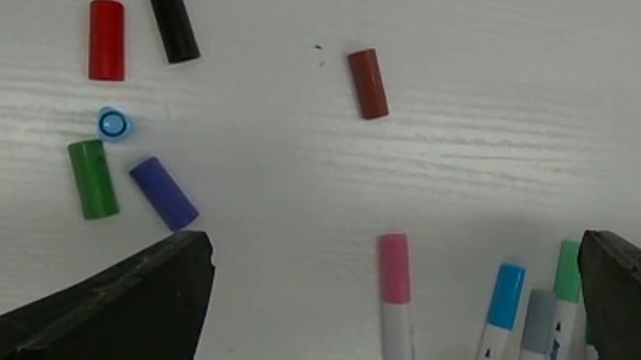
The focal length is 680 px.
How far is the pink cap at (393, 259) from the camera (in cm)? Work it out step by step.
True size ~ 3.1 cm
Edge pixels: (392, 234), (395, 303)
Size in the image = sqrt((395 - 392)**2 + (303 - 234)**2) = 69 px
Depth = focal length * true size / size in the image = 680 * 3.1 / 69 = 30.6 cm
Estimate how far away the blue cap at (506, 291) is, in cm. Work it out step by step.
True size ~ 3.1 cm
Edge pixels: (499, 327), (513, 264)
Size in the image = sqrt((513 - 499)**2 + (327 - 264)**2) = 65 px
Depth = focal length * true size / size in the image = 680 * 3.1 / 65 = 32.4 cm
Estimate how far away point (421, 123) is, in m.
0.313
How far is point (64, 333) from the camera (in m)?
0.090
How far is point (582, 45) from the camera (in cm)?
34.6
